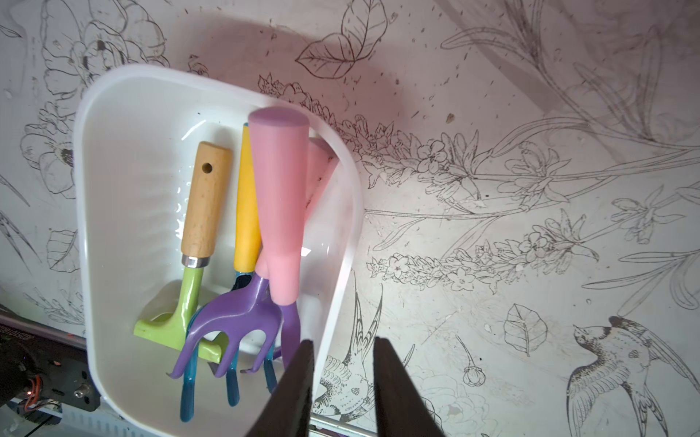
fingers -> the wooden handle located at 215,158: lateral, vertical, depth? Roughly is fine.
left: 92 millimeters / up: 43 millimeters / forward: 108 millimeters
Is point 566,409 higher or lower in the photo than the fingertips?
lower
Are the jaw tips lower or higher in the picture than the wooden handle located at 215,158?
lower
